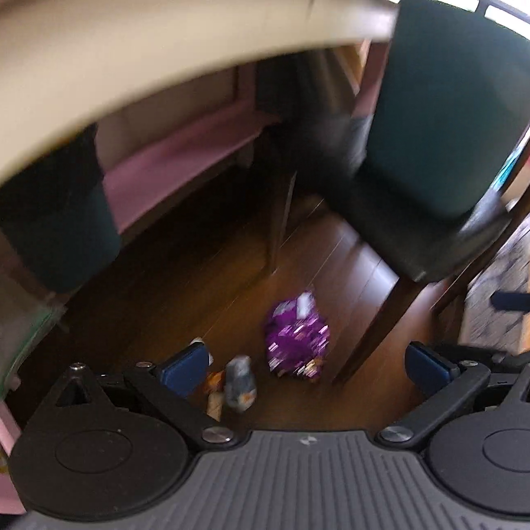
how wide would u say the crumpled purple wrapper is
(Unit: metres) Leave out the unit.
0.152

quick check: the teal bin or the brown chair leg closer to cam?
teal bin

Say which is nearer to the lens: the rug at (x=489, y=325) or the small grey packet.
rug

Give the depth of the crumpled purple wrapper relative to the camera. (Unit: metres) Leave out the unit.
0.681

